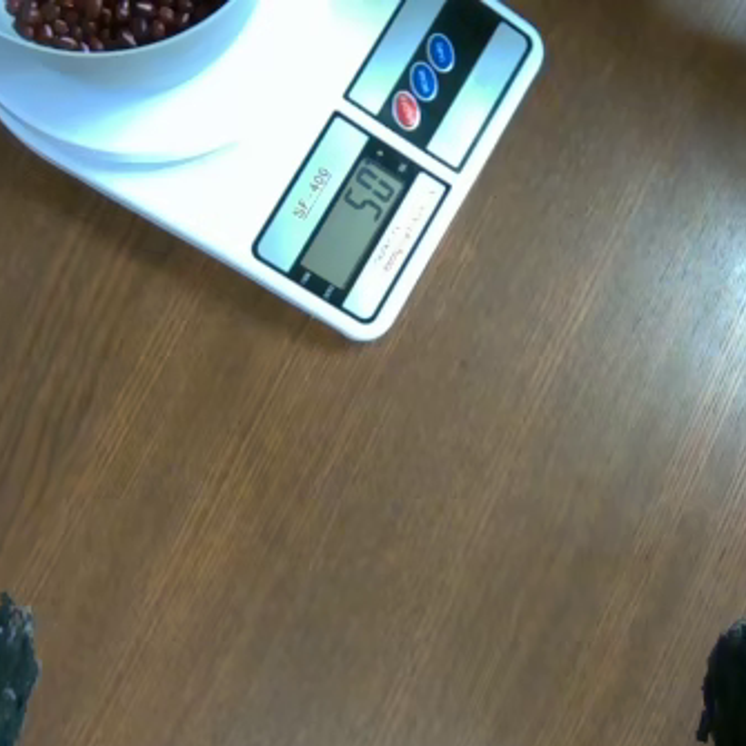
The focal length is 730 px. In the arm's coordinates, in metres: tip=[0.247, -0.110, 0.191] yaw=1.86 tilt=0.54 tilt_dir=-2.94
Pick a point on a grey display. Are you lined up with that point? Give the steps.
Grey display: pixel (368, 197)
Spot straight below the gripper: (354, 525)
Error right in the image ≈ 0.004 m
Error up in the image ≈ 0.131 m
Image right, in the arm's axes = (cos(yaw), sin(yaw)) = (cos(1.86), sin(1.86)) = (-0.285, 0.958)
Image up, in the arm's axes = (-sin(yaw), cos(yaw)) = (-0.958, -0.285)
Move = error right × image right + error up × image up = 0.004 × (-0.285, 0.958) + 0.131 × (-0.958, -0.285) = (-0.127, -0.034) m
New position = tip + move = (0.247, -0.110) + (-0.127, -0.034) = (0.120, -0.144) m
Length of the move = √((-0.127)² + (-0.034)²) = 0.131 m
Lined up (within 0.02 m)? 0.131 ≥ 0.02, so no
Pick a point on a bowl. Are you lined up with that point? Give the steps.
Bowl: pixel (170, 59)
Spot straight below the gripper: (354, 525)
Error right in the image ≈ -0.062 m
Error up in the image ≈ 0.156 m
Image right, in the arm's axes = (cos(yaw), sin(yaw)) = (cos(1.86), sin(1.86)) = (-0.285, 0.958)
Image up, in the arm's axes = (-sin(yaw), cos(yaw)) = (-0.958, -0.285)
Move = error right × image right + error up × image up = -0.062 × (-0.285, 0.958) + 0.156 × (-0.958, -0.285) = (-0.132, -0.104) m
New position = tip + move = (0.247, -0.110) + (-0.132, -0.104) = (0.115, -0.214) m
Length of the move = √((-0.132)² + (-0.104)²) = 0.168 m
Lined up (within 0.02 m)? 0.168 ≥ 0.02, so no
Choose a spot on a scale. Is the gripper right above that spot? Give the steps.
Scale: pixel (303, 156)
Spot straight below the gripper: (354, 525)
Error right in the image ≈ -0.021 m
Error up in the image ≈ 0.145 m
Image right, in the arm's axes = (cos(yaw), sin(yaw)) = (cos(1.86), sin(1.86)) = (-0.285, 0.958)
Image up, in the arm's axes = (-sin(yaw), cos(yaw)) = (-0.958, -0.285)
Move = error right × image right + error up × image up = -0.021 × (-0.285, 0.958) + 0.145 × (-0.958, -0.285) = (-0.133, -0.061) m
New position = tip + move = (0.247, -0.110) + (-0.133, -0.061) = (0.114, -0.171) m
Length of the move = √((-0.133)² + (-0.061)²) = 0.146 m
Lined up (within 0.02 m)? 0.146 ≥ 0.02, so no
